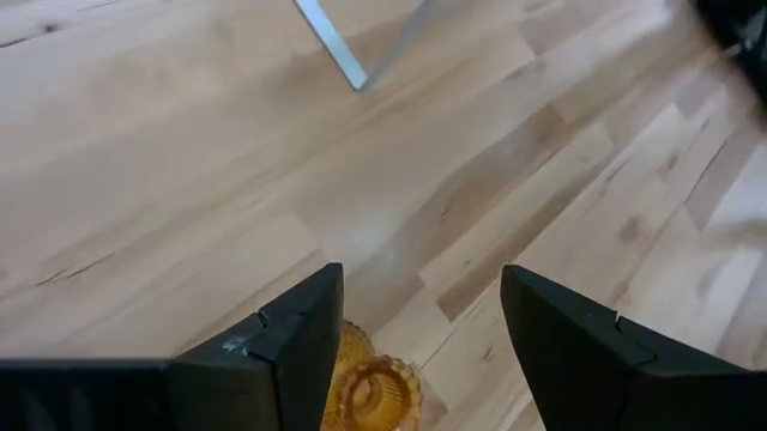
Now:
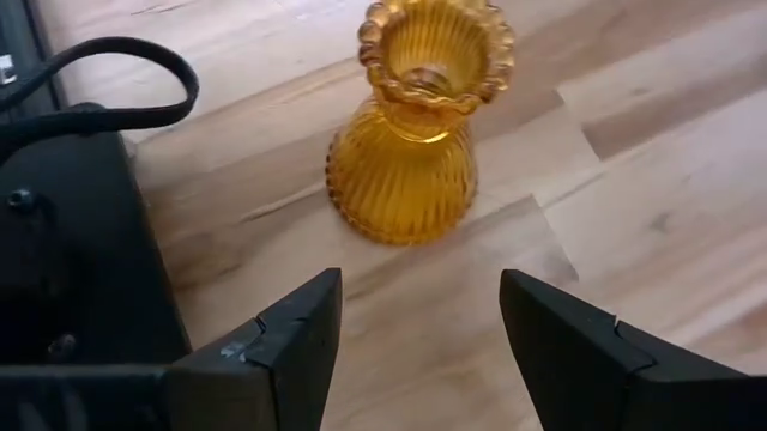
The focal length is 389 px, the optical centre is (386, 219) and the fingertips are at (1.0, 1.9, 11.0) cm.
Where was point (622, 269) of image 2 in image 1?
[470, 395]
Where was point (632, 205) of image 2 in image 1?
[471, 348]
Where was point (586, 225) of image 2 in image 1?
[448, 372]
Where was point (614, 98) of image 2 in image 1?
[454, 270]
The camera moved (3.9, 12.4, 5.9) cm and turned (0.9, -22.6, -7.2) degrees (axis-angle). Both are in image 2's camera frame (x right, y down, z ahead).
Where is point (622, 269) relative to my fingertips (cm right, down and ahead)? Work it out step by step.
In image 1: (470, 395)
Lens distortion: small
With the camera's turn undone = (470, 395) rotated by (-0.9, 22.6, 7.2) degrees = (627, 456)
Shift in y = 456 − 269 = 187 px
Pixels from centre = 456 − 219 = 237 px
Depth = (focal length × move down − pixels from centre × move ahead) ÷ shift = (389 × 12.4 − 237 × 5.9) ÷ 187 = (4823.6 − 1398.3) ÷ 187 = 3425.3 ÷ 187 = 18.3 cm
Right of the camera = (x − centre x) × depth ÷ focal length = (622 − 386) × 18.3 ÷ 389 = 11.1 cm
Down from the camera = (y − centre y) × depth ÷ focal length = (269 − 219) × 18.3 ÷ 389 = 2.4 cm
From the fingertips = (right, down, depth) − fingertips = (11.1, 2.4, 18.3) − (1.0, 1.9, 11.0) = (10.1, 0.5, 7.3) cm
If I closed now, would that point be between the fingertips? no
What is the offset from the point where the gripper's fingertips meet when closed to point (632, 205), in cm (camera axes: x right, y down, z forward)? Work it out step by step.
In image 1: (471, 348)
Lens distortion: small
With the camera's turn undone = (471, 348) rotated by (-0.9, 22.6, 7.2) degrees = (636, 401)
Shift in y = 401 − 205 = 196 px
Pixels from centre = 401 − 219 = 182 px
Depth = (focal length × move down − pixels from centre × move ahead) ÷ shift = (389 × 12.4 − 182 × 5.9) ÷ 196 = (4823.6 − 1073.8) ÷ 196 = 3749.8 ÷ 196 = 19.1 cm
Right of the camera = (x − centre x) × depth ÷ focal length = (632 − 386) × 19.1 ÷ 389 = 12.1 cm
Down from the camera = (y − centre y) × depth ÷ focal length = (205 − 219) × 19.1 ÷ 389 = -0.7 cm
From the fingertips = (right, down, depth) − fingertips = (12.1, -0.7, 19.1) − (1.0, 1.9, 11.0) = (11.1, -2.6, 8.1) cm
If I closed now, would that point be between the fingertips? no
